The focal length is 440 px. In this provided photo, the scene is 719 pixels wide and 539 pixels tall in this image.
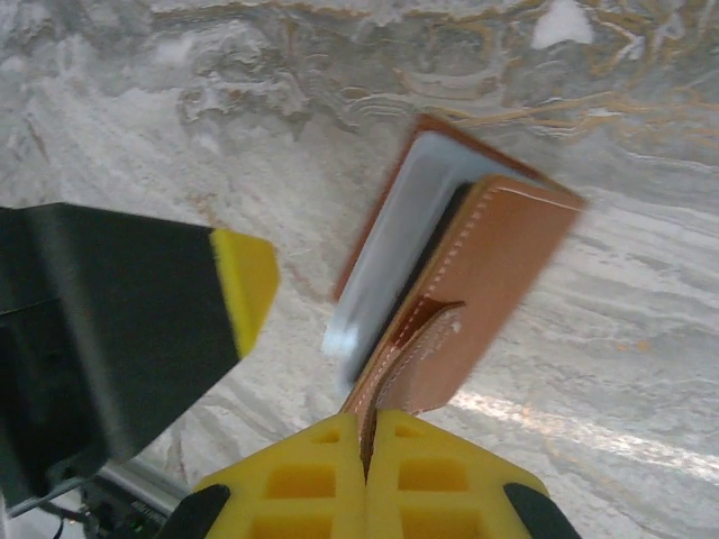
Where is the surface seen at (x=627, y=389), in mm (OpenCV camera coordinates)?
(107, 48, 174)

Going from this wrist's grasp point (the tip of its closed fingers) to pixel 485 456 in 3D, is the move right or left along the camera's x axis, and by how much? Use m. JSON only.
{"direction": "right", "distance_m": 0.019}

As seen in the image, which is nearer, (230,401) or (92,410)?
(92,410)

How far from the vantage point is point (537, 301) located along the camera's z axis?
7.35 inches

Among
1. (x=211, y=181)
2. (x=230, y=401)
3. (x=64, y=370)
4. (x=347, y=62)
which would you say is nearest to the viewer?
(x=64, y=370)

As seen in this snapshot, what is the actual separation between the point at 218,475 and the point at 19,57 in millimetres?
456

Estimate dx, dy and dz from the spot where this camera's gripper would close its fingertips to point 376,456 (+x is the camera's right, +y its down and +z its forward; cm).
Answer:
(0.2, -0.5, -2.2)

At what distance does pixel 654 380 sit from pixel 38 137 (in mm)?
468

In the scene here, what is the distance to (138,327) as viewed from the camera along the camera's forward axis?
0.321 feet

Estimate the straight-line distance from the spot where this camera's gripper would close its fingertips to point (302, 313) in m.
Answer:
0.163

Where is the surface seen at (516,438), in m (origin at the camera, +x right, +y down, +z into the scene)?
(0.071, 0.077, 0.200)

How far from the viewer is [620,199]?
0.166m

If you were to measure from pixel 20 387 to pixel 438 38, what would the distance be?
0.633 ft

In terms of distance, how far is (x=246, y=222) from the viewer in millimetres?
264

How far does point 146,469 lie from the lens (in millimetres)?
362

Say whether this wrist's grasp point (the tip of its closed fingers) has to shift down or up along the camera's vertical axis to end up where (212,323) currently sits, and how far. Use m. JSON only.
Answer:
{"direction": "up", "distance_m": 0.022}

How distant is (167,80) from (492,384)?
0.268m

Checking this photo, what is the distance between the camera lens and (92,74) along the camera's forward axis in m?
0.322

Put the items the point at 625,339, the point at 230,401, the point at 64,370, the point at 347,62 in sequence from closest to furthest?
1. the point at 64,370
2. the point at 625,339
3. the point at 347,62
4. the point at 230,401

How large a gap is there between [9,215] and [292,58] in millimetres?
180

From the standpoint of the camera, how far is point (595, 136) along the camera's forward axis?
0.167 m

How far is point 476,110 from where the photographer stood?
0.617ft

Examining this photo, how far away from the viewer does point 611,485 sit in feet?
0.597

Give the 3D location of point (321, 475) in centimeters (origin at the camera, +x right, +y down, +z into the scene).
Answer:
(-0.6, 3.4, 7.1)

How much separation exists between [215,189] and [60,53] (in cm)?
19.7

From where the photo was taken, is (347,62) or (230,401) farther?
(230,401)

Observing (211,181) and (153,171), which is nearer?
(211,181)
